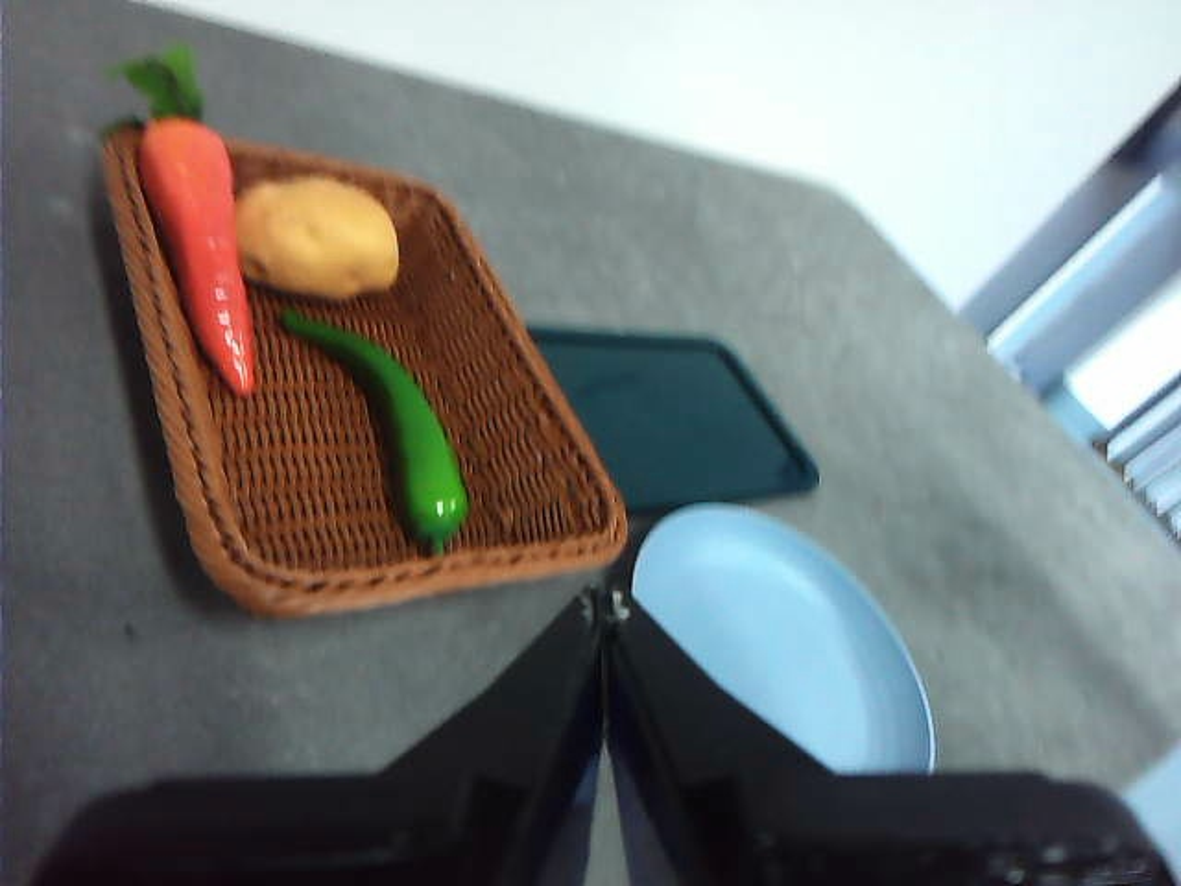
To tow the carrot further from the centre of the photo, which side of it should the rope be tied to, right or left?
Left

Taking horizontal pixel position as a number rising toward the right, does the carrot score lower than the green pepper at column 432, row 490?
Yes

